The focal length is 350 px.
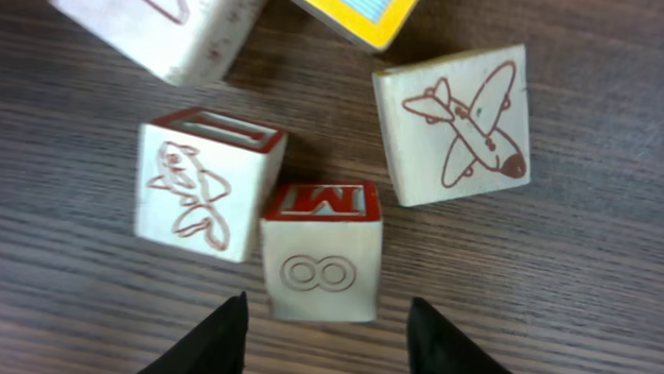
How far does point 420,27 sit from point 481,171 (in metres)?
0.045

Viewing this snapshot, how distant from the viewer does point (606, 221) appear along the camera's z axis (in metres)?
0.112

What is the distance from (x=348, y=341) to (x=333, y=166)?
71 mm

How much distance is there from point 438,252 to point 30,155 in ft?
0.463

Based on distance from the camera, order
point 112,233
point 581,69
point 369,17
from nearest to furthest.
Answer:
point 369,17 < point 581,69 < point 112,233

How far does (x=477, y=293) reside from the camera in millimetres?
123

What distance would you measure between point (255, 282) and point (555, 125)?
0.111 meters

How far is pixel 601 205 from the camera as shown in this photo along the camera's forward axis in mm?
110

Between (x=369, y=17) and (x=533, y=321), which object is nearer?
(x=369, y=17)

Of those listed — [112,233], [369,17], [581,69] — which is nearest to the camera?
[369,17]

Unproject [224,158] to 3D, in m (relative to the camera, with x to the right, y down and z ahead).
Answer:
(-0.025, -0.006, 0.078)

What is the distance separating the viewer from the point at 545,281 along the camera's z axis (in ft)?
0.395

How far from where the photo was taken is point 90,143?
11.0cm

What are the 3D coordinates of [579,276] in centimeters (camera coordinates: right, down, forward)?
(8.6, 3.1, 11.9)

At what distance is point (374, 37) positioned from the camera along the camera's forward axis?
0.222ft

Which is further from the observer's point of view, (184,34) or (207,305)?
(207,305)

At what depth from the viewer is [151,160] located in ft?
0.259

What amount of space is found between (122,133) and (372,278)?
8.9 centimetres

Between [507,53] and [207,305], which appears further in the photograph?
[207,305]

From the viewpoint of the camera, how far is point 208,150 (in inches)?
3.06

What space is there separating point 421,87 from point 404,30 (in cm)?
3.3

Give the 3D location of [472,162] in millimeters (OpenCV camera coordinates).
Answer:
(31, -5, 76)

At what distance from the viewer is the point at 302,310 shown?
91 millimetres
